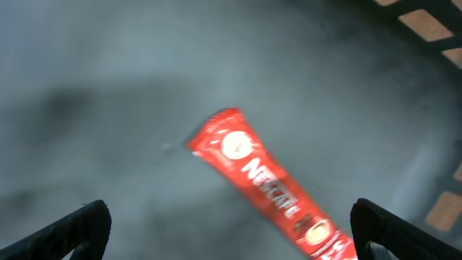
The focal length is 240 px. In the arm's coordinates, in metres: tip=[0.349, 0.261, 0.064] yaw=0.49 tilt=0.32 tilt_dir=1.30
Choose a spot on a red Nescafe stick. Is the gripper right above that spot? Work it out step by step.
Red Nescafe stick: pixel (271, 184)
Where the gripper would land: (212, 170)
Gap right in the picture ≈ 0.036 m
Gap up in the picture ≈ -0.011 m
Picture right, in the arm's axes = (cos(yaw), sin(yaw)) = (cos(0.49), sin(0.49)) = (0.882, 0.471)
Picture up, in the arm's axes = (-sin(yaw), cos(yaw)) = (-0.471, 0.882)
Move = gap right × picture right + gap up × picture up = 0.036 × (0.882, 0.471) + (-0.011) × (-0.471, 0.882) = (0.037, 0.007) m
Target = tip + move = (0.349, 0.261) + (0.037, 0.007) = (0.386, 0.268) m
Distance to move = √(0.037² + 0.007²) = 0.038 m
Lined up (within 0.02 m)? 0.038 ≥ 0.02, so no
